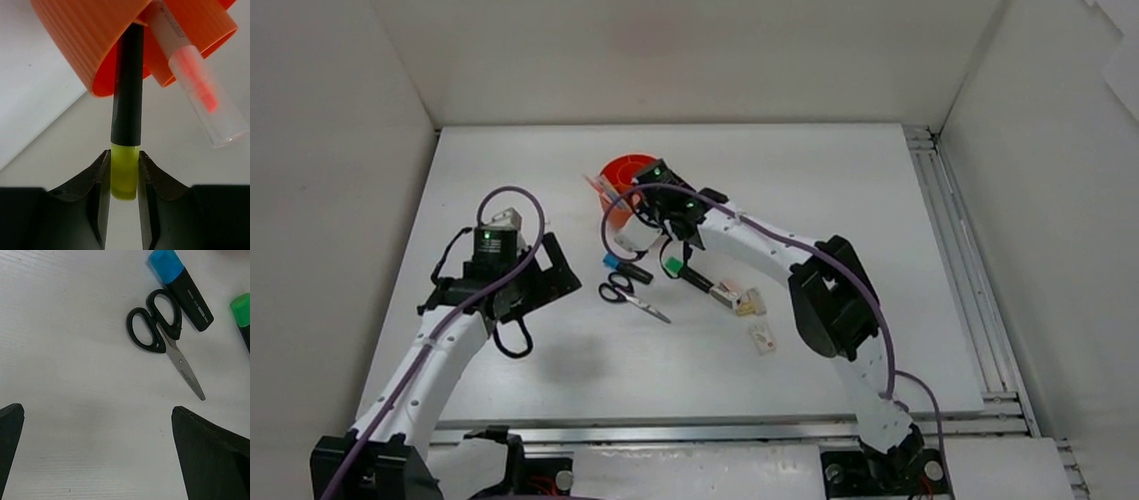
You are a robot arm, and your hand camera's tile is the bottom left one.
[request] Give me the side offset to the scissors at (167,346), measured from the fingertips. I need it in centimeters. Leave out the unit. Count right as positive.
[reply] 8
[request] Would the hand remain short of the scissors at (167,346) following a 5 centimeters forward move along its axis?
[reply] Yes
